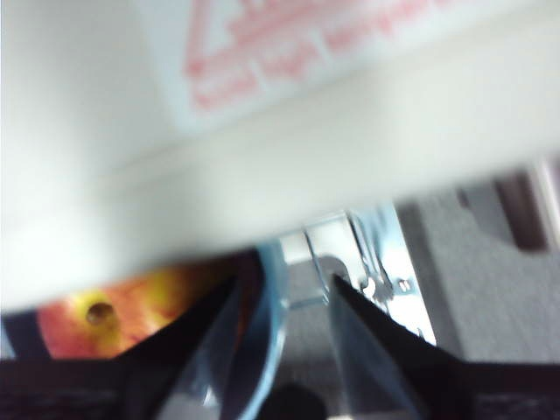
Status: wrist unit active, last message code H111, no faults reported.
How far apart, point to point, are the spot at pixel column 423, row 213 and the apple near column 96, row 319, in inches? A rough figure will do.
7 in.

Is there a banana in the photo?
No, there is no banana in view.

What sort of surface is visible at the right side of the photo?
A plain grey surface

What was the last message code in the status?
H111

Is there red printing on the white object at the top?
Yes, there is.

